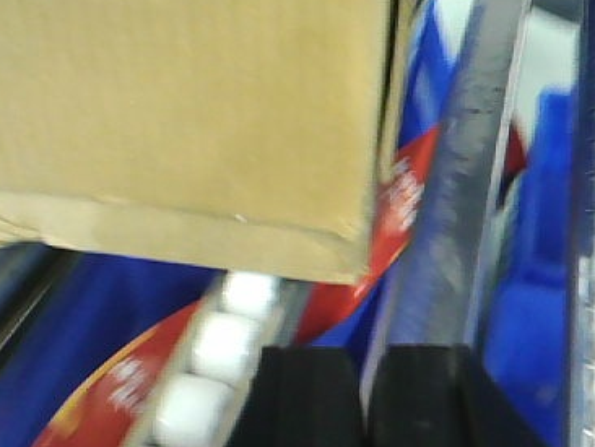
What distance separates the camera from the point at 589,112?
49.6 cm

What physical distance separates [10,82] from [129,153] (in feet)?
0.169

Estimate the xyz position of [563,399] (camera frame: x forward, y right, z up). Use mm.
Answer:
(333, 111, -74)

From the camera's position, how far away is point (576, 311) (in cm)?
37.1

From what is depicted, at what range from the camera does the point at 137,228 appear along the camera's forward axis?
1.199ft

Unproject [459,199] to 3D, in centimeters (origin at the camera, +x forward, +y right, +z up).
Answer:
(39.1, 8.0, 1.2)

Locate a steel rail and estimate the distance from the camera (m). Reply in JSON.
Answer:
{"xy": [477, 134], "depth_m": 0.434}

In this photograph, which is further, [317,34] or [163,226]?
[163,226]

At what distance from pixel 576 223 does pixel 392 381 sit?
13.82 inches

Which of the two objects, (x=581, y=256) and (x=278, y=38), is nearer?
(x=278, y=38)

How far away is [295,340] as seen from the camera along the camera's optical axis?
0.364 metres

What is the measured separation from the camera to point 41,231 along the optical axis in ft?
1.248

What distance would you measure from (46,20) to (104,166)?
66 millimetres

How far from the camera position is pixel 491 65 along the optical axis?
0.489m

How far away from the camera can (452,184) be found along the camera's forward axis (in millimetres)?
400

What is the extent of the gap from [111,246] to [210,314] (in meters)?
0.058

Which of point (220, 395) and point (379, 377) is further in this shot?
point (220, 395)

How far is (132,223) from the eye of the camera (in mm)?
363
